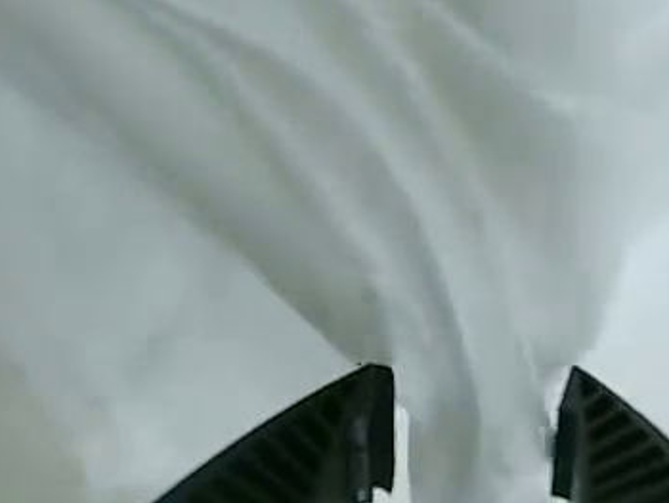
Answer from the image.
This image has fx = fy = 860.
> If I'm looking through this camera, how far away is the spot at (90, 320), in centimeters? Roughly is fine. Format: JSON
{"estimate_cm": 16}
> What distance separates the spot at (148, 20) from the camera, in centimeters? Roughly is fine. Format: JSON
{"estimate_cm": 14}
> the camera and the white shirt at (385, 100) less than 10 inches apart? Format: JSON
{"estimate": true}
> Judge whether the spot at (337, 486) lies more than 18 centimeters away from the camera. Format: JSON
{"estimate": false}
